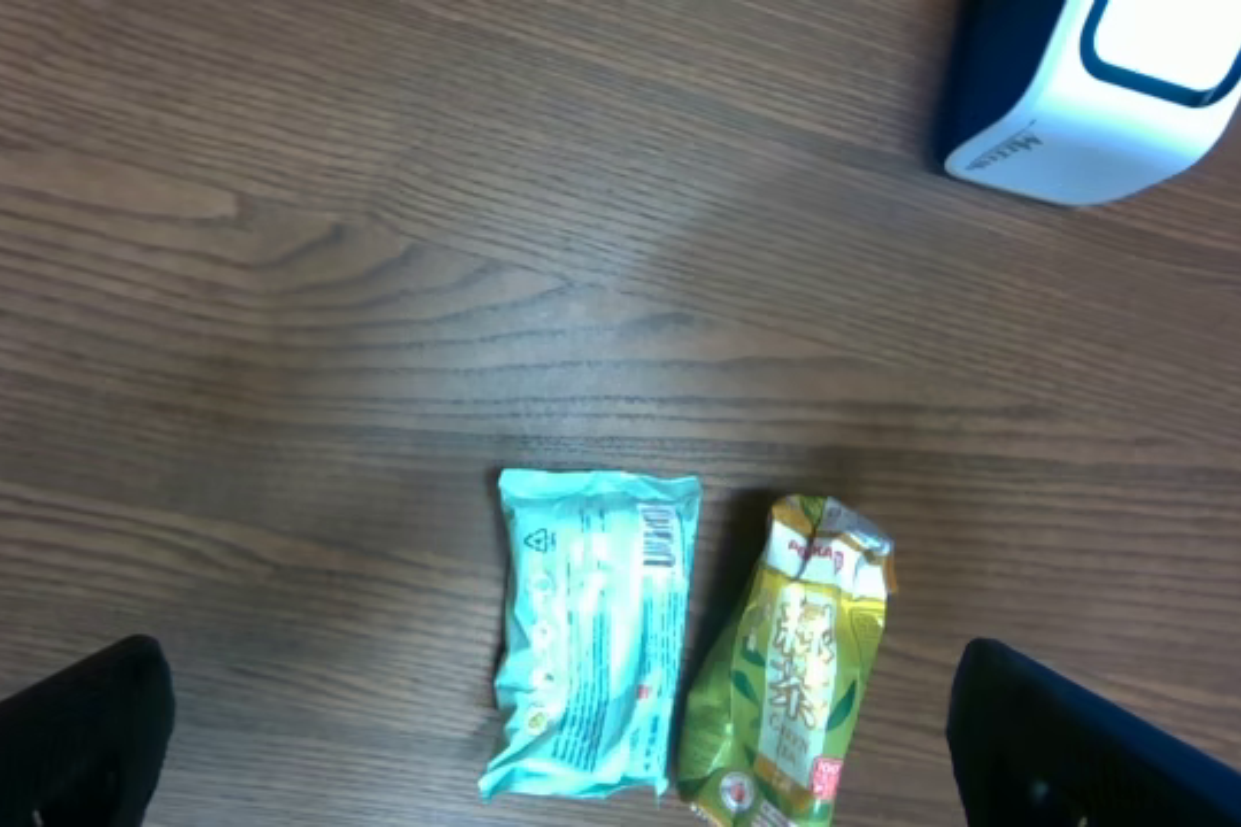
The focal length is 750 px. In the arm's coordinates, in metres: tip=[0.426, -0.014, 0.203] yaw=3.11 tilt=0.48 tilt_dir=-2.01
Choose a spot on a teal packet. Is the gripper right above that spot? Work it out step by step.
Teal packet: at (600, 524)
Where the gripper would land: (442, 492)
Gap right in the image ≈ 0.059 m
Gap up in the image ≈ -0.011 m
Image right, in the arm's axes = (cos(yaw), sin(yaw)) = (cos(3.11), sin(3.11)) = (-1.000, 0.032)
Image up, in the arm's axes = (-sin(yaw), cos(yaw)) = (-0.032, -1.000)
Move = gap right × image right + gap up × image up = 0.059 × (-1.000, 0.032) + (-0.011) × (-0.032, -1.000) = (-0.059, 0.013) m
New position = tip + move = (0.426, -0.014) + (-0.059, 0.013) = (0.367, -0.001) m
Distance to move = √((-0.059)² + 0.013²) = 0.060 m
Lined up (within 0.02 m)? 0.060 ≥ 0.02, so no
